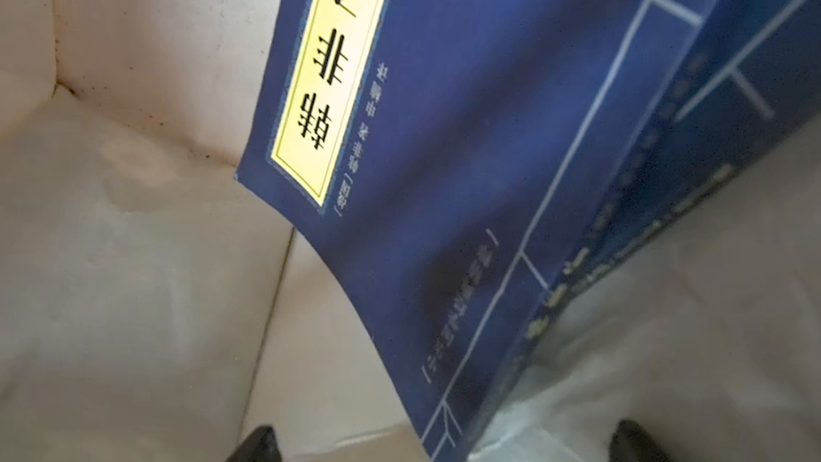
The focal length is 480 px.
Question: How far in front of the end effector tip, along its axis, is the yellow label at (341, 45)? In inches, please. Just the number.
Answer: 2.6

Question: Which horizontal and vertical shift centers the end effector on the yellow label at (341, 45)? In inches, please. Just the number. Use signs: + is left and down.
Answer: 1.1, -2.5

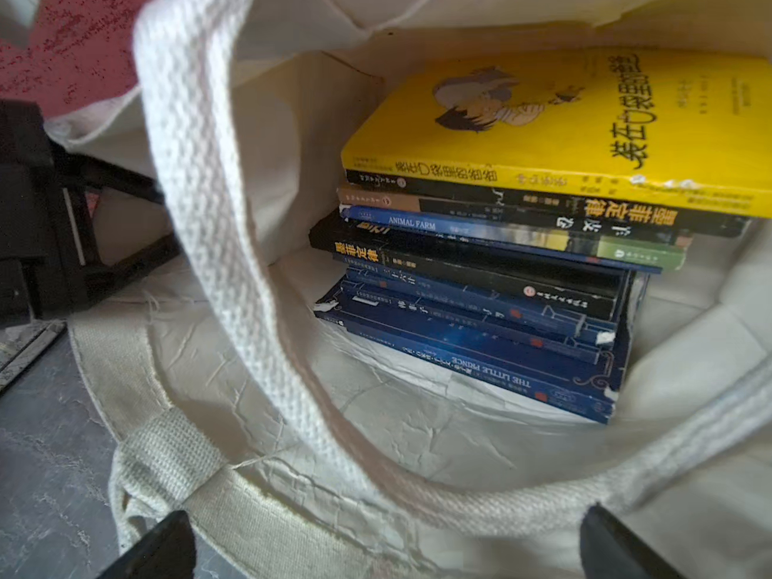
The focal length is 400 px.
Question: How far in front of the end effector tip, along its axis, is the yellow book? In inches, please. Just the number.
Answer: 6.5

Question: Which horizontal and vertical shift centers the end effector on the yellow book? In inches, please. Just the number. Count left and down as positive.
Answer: -4.2, -3.1

